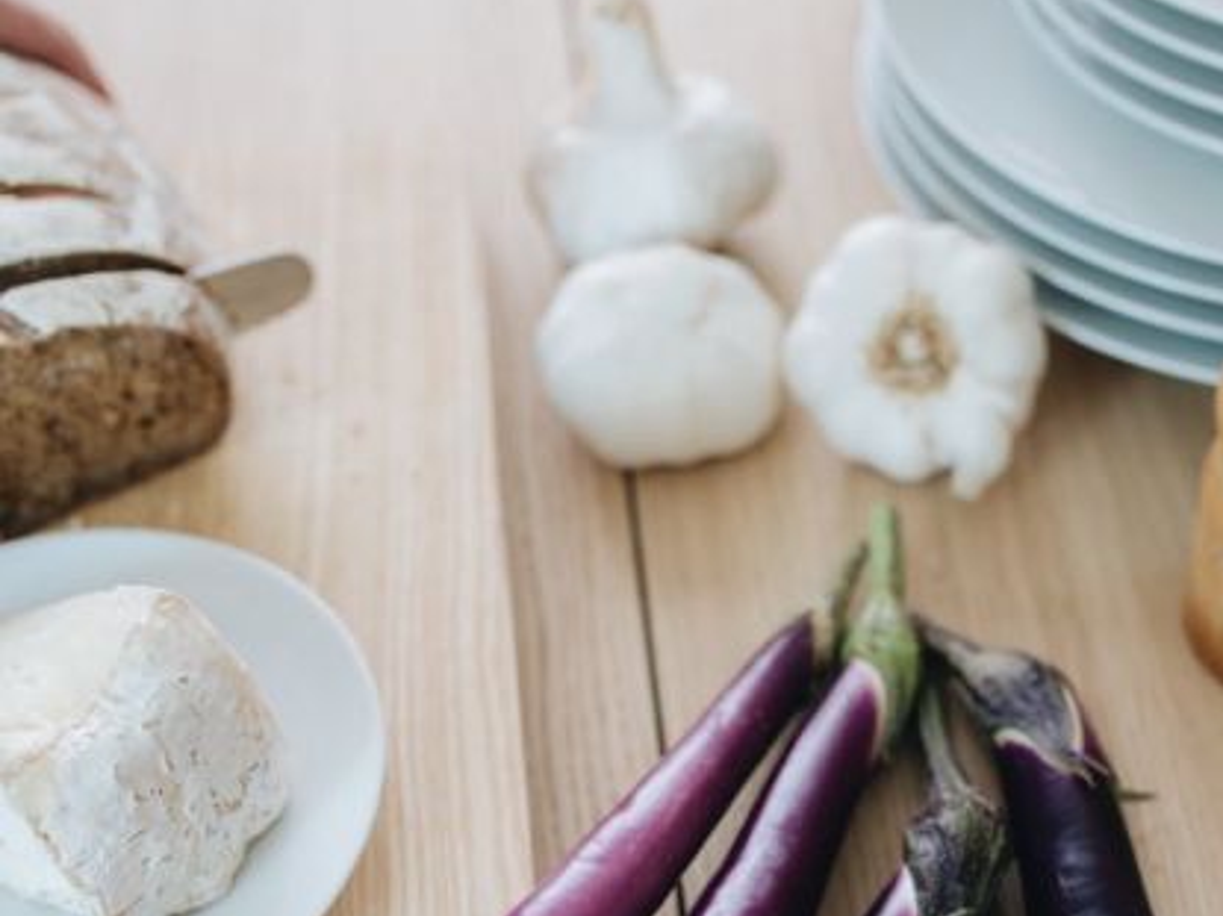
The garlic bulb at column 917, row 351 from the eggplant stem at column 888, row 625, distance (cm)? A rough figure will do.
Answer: 8cm.
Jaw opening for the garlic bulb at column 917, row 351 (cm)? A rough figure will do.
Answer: 6cm.
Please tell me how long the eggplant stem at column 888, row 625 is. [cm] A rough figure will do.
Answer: 5cm.
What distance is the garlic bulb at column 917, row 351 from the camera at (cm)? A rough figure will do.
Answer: 75cm.
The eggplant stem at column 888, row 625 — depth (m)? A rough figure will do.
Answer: 0.70m.
